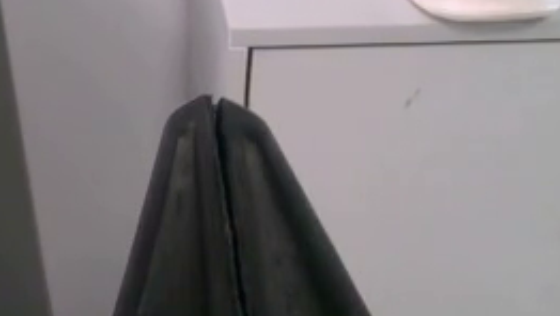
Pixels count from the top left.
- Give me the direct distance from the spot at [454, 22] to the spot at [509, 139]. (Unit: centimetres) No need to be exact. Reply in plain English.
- In the real scene, the spot at [454, 22] and the spot at [509, 139] are separated by 10 cm, point to point.
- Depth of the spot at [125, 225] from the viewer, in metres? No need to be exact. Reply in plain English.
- Along the camera's viewing axis, the spot at [125, 225] is 0.88 m out.
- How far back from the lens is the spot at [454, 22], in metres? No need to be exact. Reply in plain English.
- The spot at [454, 22] lies at roughly 0.41 m from the camera.
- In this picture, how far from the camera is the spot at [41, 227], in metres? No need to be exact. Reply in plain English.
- In camera coordinates, the spot at [41, 227] has a depth of 0.86 m.
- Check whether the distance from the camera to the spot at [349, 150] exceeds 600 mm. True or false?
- False.
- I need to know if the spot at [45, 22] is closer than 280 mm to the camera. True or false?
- False.
